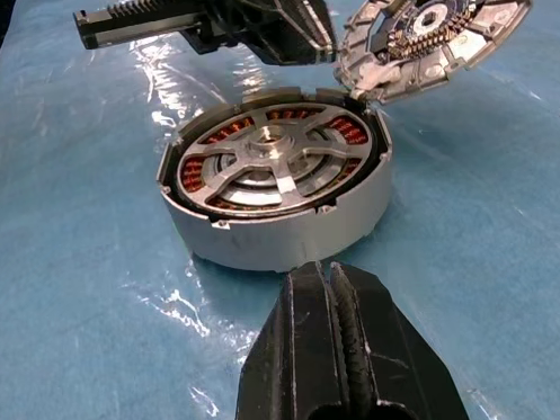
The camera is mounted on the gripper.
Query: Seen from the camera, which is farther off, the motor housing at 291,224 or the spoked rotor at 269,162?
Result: It's the spoked rotor.
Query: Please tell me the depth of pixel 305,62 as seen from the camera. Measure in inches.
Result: Roughly 5.7 in from the viewpoint.
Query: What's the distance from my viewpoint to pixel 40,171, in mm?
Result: About 258 mm from the camera.
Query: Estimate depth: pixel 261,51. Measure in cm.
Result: I'd say 16.4 cm.
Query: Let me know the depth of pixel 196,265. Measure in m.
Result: I'd say 0.179 m.
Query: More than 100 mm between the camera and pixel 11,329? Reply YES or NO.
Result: YES
